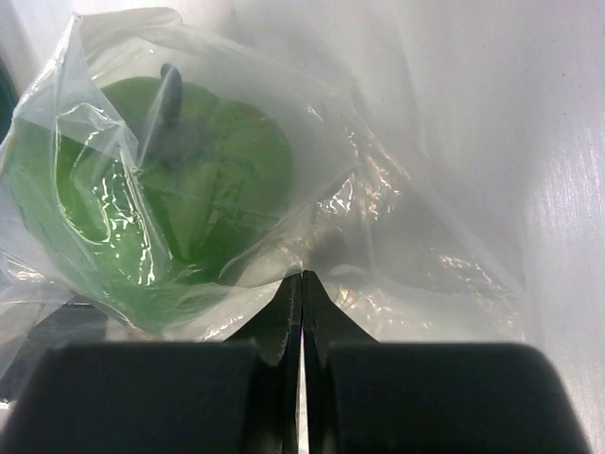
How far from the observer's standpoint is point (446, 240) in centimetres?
12.7

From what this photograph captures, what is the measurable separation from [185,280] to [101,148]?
0.131 feet

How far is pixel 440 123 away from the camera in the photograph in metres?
0.116

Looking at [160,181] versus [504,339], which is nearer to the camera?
[160,181]

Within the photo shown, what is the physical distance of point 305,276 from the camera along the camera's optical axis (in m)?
0.135

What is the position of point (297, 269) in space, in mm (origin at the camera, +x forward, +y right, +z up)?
(147, -4, -15)

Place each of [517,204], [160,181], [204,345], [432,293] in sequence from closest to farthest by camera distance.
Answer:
[204,345], [160,181], [517,204], [432,293]

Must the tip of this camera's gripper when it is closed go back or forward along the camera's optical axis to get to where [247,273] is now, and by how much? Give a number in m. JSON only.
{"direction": "back", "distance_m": 0.026}

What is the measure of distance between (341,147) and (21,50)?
0.171 metres

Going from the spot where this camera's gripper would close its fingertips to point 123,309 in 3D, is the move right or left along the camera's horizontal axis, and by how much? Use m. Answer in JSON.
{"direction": "left", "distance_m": 0.053}

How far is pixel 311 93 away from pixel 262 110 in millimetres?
19

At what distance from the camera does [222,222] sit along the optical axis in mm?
102

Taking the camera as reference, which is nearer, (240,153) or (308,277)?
(240,153)

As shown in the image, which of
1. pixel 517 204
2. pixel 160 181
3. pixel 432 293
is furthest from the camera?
pixel 432 293

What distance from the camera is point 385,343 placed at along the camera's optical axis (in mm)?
35

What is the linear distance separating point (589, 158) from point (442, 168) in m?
0.039

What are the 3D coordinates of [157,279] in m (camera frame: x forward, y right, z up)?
(0.100, -0.040, -0.013)

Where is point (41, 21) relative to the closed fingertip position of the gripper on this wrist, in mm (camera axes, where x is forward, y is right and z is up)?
(19, -120, 116)

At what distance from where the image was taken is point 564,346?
0.123 metres

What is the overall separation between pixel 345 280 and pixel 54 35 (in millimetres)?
172

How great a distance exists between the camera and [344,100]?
125 mm

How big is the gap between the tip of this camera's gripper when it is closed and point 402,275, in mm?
39

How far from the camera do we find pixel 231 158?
105mm

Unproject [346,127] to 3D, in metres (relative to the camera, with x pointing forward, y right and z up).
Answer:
(0.127, 0.014, 0.036)

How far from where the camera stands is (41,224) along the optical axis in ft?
0.342

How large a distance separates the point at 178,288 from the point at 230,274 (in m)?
0.015

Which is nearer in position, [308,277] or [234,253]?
[234,253]
